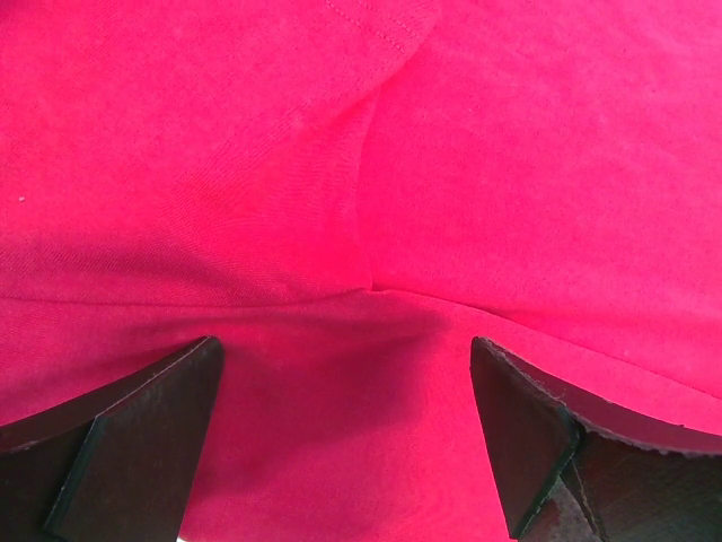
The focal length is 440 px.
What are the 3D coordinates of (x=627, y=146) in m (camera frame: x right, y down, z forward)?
(0.120, -0.059, 0.201)

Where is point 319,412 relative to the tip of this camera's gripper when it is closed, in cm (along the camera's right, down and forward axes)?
(-1.0, 2.8, 1.8)

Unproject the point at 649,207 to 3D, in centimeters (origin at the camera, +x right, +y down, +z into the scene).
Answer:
(13.5, -3.2, 20.9)

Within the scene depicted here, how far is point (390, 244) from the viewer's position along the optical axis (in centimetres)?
16.8

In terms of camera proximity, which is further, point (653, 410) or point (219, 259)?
point (653, 410)

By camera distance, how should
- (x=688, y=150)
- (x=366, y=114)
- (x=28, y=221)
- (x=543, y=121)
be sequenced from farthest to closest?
(x=688, y=150) > (x=543, y=121) > (x=366, y=114) > (x=28, y=221)

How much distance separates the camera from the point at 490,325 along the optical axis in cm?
18.4

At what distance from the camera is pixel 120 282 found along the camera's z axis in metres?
0.140

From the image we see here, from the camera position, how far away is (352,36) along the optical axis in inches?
6.10

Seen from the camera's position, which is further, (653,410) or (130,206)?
(653,410)

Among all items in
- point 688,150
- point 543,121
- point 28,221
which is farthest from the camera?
point 688,150

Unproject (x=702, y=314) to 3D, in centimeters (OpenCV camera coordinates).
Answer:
(17.4, 2.1, 22.7)

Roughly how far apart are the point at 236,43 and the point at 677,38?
201mm

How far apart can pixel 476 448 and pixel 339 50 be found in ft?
0.554

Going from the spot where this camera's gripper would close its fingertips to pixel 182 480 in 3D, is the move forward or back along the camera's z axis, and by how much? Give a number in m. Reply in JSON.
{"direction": "back", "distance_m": 0.033}

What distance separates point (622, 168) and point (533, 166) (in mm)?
50

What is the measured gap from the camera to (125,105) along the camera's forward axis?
0.134 m

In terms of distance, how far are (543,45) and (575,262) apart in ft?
0.306

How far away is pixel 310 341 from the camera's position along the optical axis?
165 millimetres

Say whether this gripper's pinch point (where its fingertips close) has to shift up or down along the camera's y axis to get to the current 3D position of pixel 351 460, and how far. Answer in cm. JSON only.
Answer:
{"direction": "down", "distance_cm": 4.8}

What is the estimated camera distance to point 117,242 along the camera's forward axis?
5.29 inches

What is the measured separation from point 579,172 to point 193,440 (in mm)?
184

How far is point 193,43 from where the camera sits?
0.141m

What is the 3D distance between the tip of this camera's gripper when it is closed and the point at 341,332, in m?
0.019

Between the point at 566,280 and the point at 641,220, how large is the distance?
0.053m

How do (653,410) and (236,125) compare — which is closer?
(236,125)

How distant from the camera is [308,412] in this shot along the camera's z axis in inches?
6.50
